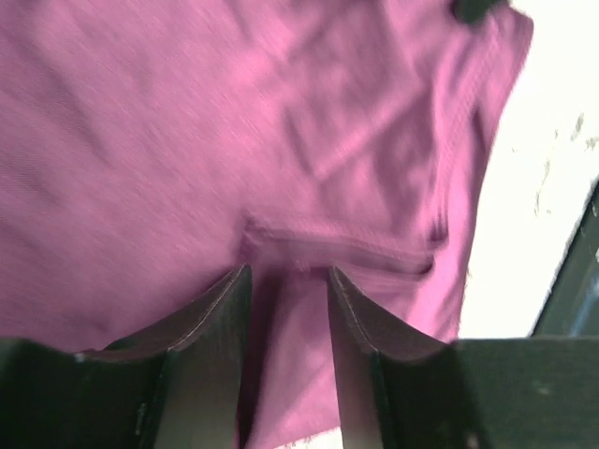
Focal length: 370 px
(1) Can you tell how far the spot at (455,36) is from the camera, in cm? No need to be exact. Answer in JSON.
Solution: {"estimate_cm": 19}
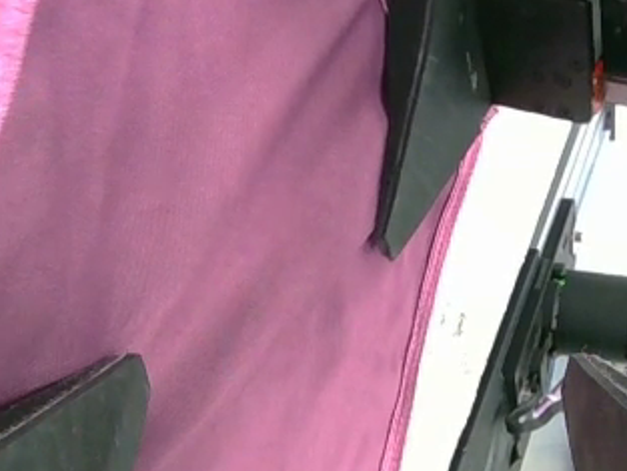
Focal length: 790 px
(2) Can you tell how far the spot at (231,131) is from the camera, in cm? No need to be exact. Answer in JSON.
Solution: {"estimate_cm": 18}
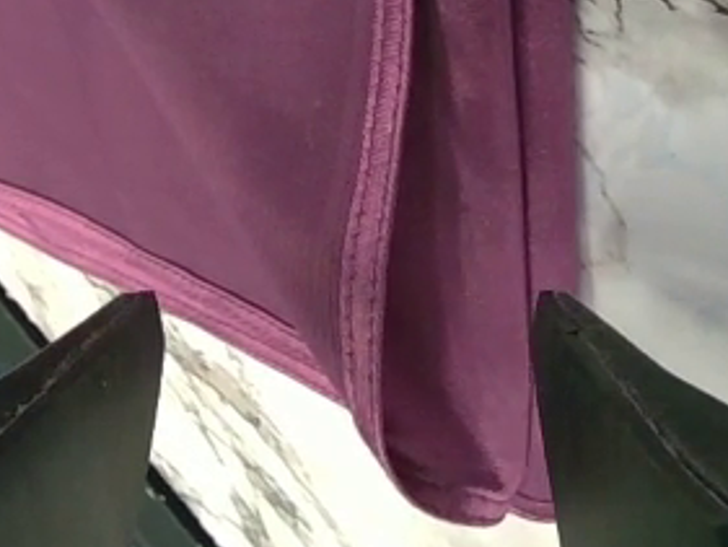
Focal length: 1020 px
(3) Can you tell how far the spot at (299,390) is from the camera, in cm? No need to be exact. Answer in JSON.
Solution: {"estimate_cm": 25}
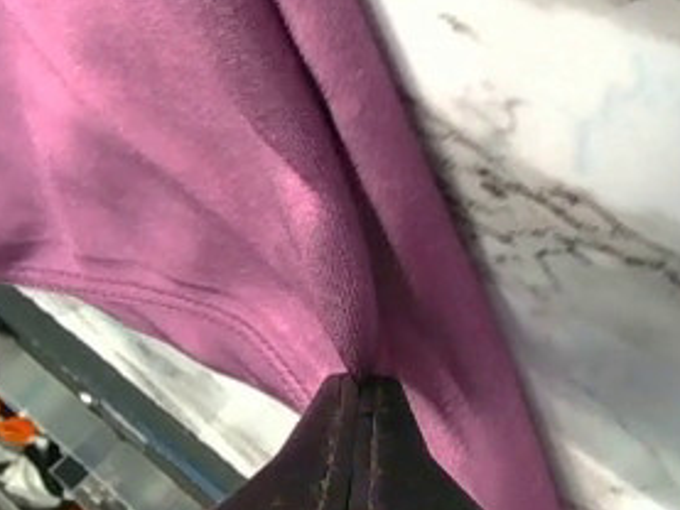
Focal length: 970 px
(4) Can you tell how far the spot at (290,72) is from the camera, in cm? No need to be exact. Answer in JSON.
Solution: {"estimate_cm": 12}
